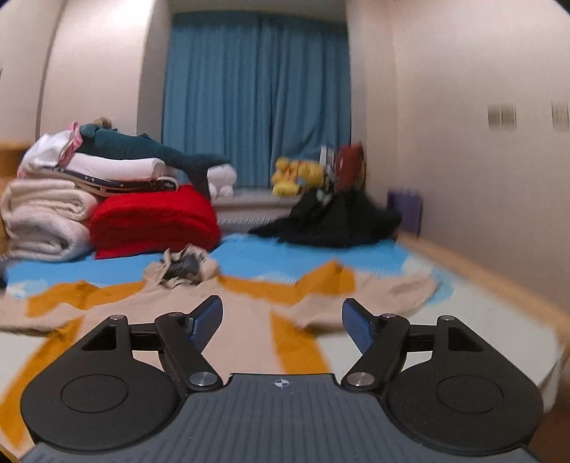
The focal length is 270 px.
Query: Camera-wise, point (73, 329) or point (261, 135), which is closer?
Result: point (73, 329)
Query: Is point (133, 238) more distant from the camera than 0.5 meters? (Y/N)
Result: Y
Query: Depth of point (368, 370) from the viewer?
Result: Maybe 0.060 meters.
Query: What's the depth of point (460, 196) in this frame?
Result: About 1.161 meters.
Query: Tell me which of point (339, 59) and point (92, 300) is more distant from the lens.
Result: My answer is point (339, 59).
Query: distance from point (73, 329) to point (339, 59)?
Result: approx 2.696 meters
